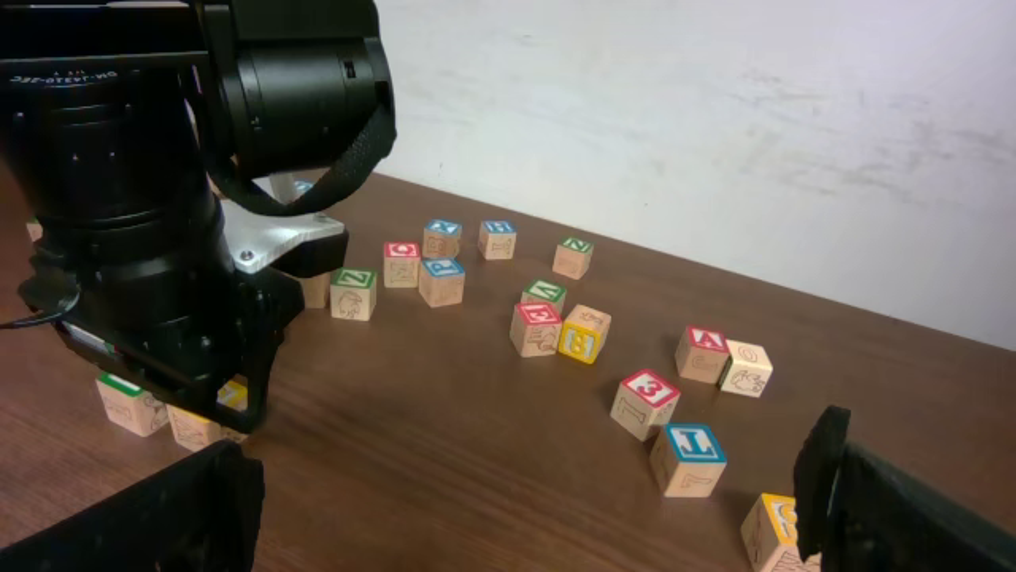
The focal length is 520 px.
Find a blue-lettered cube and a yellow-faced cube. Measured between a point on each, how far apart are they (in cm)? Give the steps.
Blue-lettered cube: at (442, 277), depth ≈ 43.4 cm
Yellow-faced cube: at (588, 324), depth ≈ 40.1 cm
Offset in the image plane ≈ 12.3 cm
Depth offset = 43.4 - 40.1 = 3.3 cm
Distance = √(offset in the image plane² + depth offset²) = √(12.3² + 3.3²) = 12.7 cm
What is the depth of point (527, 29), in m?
0.565
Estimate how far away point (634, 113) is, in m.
0.563
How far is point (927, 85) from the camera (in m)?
0.467
